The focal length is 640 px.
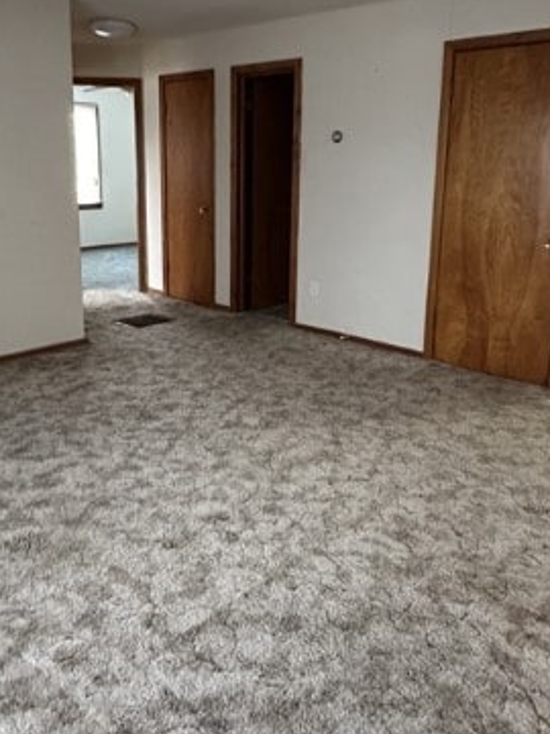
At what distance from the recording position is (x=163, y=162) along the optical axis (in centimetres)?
595

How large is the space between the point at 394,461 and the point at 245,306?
3.01 meters

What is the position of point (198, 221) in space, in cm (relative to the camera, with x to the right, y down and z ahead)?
(-71, -138, 580)

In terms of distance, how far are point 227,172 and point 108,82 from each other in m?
1.59

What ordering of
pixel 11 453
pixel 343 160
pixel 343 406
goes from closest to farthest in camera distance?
pixel 11 453
pixel 343 406
pixel 343 160

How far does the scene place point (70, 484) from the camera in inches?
111

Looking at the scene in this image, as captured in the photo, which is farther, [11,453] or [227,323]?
[227,323]

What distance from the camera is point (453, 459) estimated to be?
10.1 feet

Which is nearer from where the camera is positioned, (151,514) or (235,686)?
(235,686)

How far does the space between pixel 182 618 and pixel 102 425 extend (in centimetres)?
153

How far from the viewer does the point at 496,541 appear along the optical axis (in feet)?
8.10

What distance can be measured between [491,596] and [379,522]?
0.51m

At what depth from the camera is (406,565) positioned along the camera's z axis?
233 cm

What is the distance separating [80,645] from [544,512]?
70.7 inches

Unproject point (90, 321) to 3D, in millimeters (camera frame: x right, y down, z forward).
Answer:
(-1560, -430, 5423)

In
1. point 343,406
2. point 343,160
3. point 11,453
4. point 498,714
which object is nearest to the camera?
point 498,714

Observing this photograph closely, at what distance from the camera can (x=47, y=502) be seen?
2.67m

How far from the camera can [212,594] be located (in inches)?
85.5

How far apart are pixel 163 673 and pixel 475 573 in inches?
42.4

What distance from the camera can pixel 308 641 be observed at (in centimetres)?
199

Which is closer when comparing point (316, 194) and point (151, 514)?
point (151, 514)

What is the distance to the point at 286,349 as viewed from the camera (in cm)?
472

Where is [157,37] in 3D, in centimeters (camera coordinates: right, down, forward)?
(-108, -306, 558)
